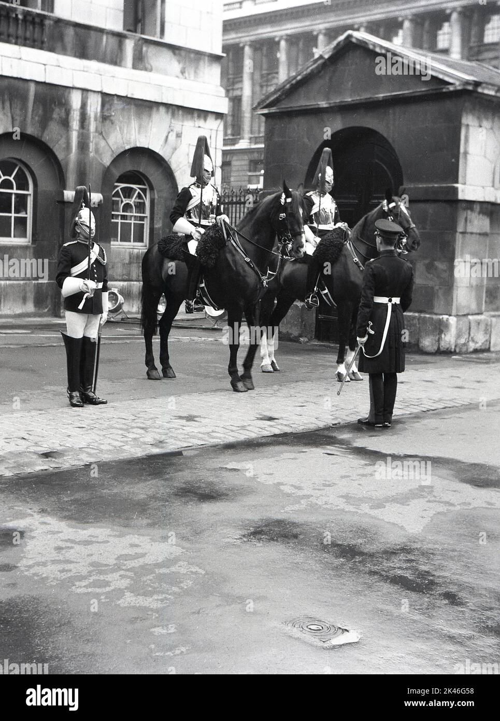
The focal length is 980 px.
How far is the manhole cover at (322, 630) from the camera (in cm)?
442.2
